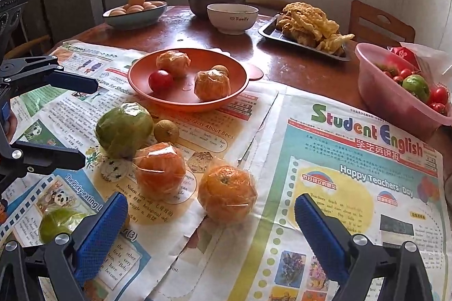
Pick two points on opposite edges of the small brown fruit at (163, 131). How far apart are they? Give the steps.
Actual span ≈ 2.4 cm
Edges: (153, 130), (179, 133)
Span in the image = √((179 − 153)² + (133 − 130)²) = 26 px
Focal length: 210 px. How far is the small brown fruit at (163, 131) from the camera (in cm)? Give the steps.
Distance from the camera = focal length × actual span ÷ span in the image = 210 × 2.4 ÷ 26 = 19.4 cm
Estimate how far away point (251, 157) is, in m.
0.188
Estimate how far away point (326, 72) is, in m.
0.321
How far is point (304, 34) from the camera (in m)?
0.381
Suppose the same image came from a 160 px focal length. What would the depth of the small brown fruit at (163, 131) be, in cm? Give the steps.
Distance from the camera = focal length × actual span ÷ span in the image = 160 × 2.4 ÷ 26 = 14.8 cm
